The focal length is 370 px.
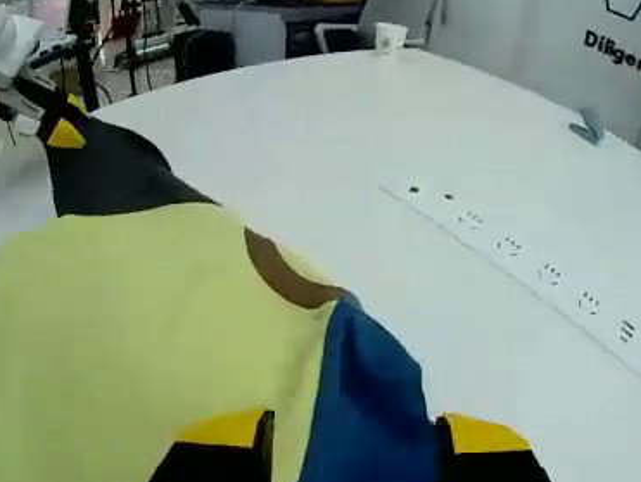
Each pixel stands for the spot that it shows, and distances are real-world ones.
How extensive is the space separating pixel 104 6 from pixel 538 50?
15.929ft

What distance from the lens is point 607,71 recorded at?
5.116ft

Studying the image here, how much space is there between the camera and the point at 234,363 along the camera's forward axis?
0.19 meters

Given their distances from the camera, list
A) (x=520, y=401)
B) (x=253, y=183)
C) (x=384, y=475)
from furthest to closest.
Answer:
(x=253, y=183)
(x=520, y=401)
(x=384, y=475)

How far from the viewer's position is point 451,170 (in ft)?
1.22

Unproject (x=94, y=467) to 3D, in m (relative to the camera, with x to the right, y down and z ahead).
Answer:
(-0.120, 0.116, 0.136)

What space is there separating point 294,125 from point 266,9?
187.7 centimetres

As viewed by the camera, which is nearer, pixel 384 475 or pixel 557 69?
pixel 384 475

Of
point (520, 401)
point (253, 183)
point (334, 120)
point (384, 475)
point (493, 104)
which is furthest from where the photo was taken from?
point (493, 104)

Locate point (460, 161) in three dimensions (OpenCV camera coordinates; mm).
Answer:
(159, -91, 388)

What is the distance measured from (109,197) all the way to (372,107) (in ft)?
1.20

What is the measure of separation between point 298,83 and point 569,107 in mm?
2181

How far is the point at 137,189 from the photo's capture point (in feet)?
1.00

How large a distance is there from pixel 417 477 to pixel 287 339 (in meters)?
0.10

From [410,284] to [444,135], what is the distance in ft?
0.89

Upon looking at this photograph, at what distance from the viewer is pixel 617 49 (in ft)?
4.72

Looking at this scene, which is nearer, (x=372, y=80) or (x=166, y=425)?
(x=166, y=425)

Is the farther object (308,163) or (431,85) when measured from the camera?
(431,85)

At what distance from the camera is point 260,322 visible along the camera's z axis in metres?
0.21

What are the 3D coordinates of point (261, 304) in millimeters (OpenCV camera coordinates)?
(-37, 40, 223)

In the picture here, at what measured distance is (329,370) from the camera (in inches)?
6.81

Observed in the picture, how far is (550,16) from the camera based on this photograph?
1677 millimetres

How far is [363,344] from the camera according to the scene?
17.4 cm
